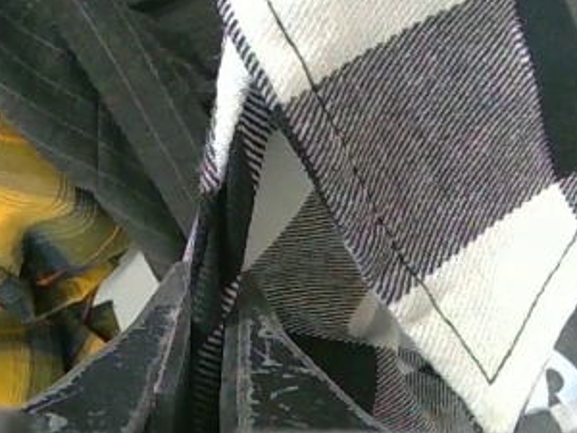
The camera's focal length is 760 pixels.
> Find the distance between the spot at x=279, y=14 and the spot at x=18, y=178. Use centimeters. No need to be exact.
22
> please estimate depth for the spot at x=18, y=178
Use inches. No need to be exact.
12
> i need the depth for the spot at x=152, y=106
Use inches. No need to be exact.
12
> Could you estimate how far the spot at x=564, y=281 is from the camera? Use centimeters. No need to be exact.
14
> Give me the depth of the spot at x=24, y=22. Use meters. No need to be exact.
0.26
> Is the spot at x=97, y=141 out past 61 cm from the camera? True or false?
false
